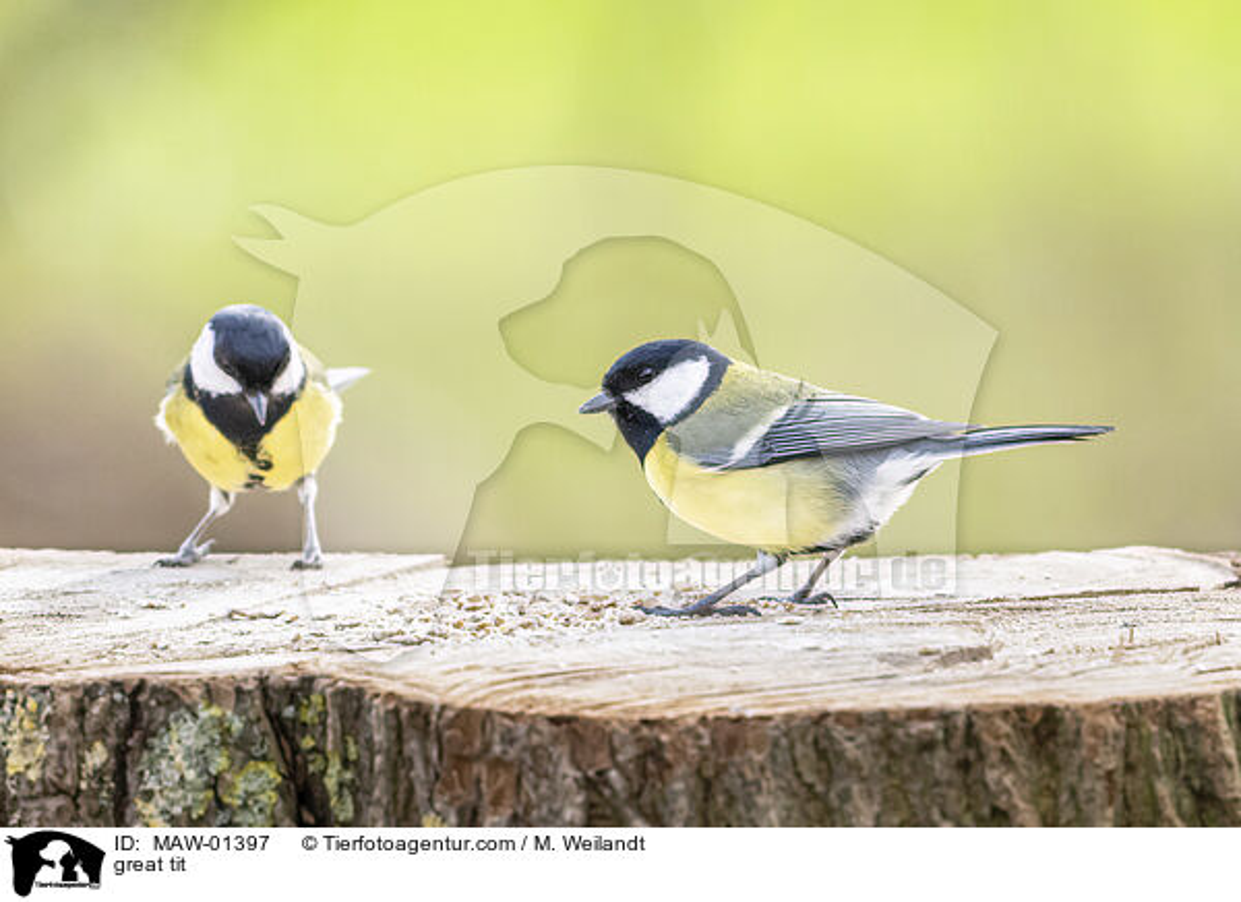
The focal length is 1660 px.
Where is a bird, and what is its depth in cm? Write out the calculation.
Position in the image: (778, 456)
Opposite edges: (580, 410), (1109, 431)
Size in the image = sqrt((1109 - 580)^2 + (431 - 410)^2) = 529 px
Physical size ≈ 13.5 cm
Distance = focal length * physical size / size in the image = 1660 * 13.5 / 529 = 42.4 cm
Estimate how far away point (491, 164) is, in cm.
55.2
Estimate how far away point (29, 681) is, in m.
0.346
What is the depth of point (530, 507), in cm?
55.4
